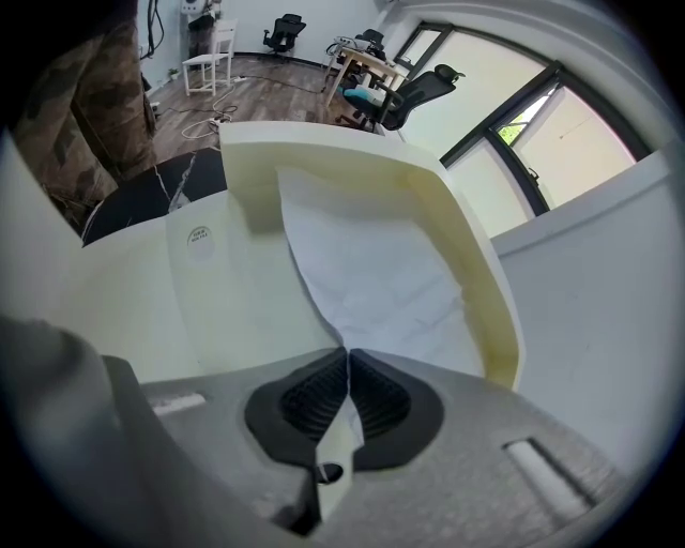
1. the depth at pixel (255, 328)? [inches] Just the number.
4.2
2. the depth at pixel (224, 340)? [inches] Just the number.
3.3
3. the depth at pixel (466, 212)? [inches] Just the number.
5.9
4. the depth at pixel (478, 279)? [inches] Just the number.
6.1
